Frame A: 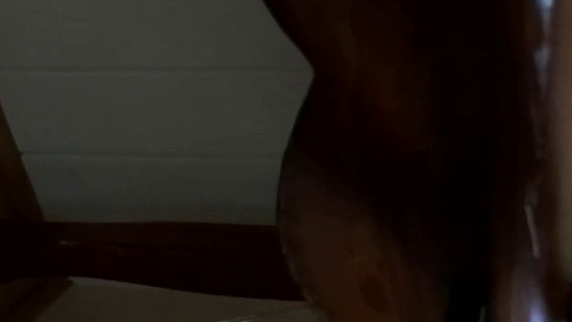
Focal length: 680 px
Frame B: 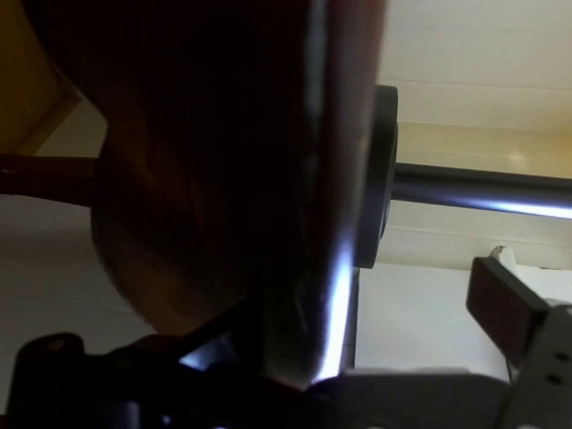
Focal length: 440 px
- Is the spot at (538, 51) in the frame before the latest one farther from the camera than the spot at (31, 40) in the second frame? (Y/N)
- N.
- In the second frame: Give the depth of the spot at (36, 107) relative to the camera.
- About 63.6 cm.
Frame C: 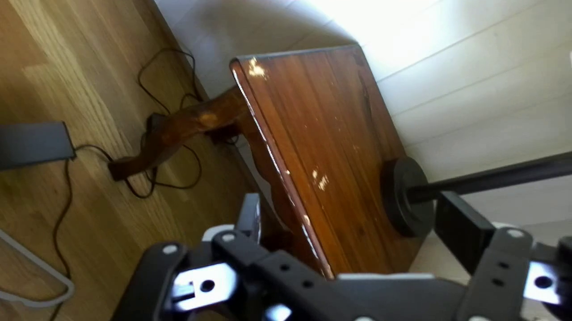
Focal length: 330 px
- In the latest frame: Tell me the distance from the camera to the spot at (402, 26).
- About 60.0 cm.
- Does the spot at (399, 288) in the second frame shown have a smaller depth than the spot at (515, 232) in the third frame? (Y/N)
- N.
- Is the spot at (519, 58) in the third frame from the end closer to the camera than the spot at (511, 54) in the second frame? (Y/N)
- Y.
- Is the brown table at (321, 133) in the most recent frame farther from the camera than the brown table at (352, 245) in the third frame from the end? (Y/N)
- Y.
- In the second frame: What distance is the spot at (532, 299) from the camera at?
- About 12.9 cm.
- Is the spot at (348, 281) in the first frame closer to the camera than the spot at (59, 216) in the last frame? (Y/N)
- Y.
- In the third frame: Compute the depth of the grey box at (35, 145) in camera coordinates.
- About 51.2 cm.
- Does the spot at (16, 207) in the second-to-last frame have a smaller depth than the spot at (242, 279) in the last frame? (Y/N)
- N.
